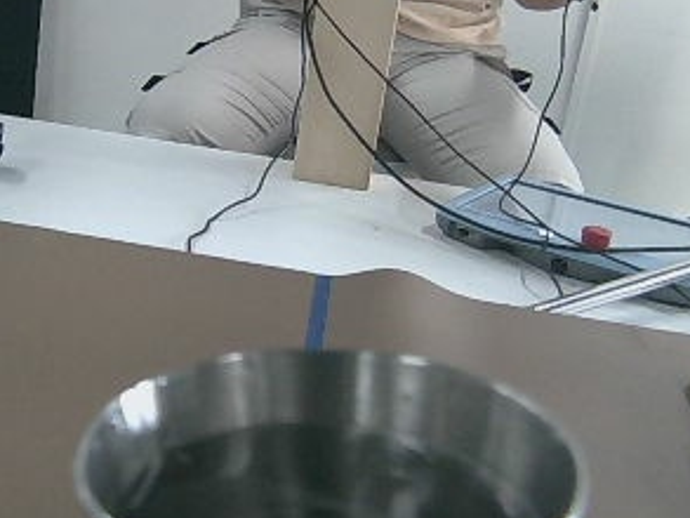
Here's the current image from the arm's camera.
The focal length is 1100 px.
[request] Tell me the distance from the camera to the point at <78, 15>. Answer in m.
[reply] About 2.52 m from the camera.
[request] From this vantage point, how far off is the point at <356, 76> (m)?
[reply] About 1.28 m.
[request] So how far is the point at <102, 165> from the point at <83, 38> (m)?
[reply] Around 1.40 m.
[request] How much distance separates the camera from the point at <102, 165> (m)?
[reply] Approximately 1.25 m.
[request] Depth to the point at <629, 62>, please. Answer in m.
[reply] 2.60 m.
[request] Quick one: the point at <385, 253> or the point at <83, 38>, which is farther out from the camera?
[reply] The point at <83, 38> is farther.
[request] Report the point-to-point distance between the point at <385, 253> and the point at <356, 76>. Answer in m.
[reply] 0.27 m
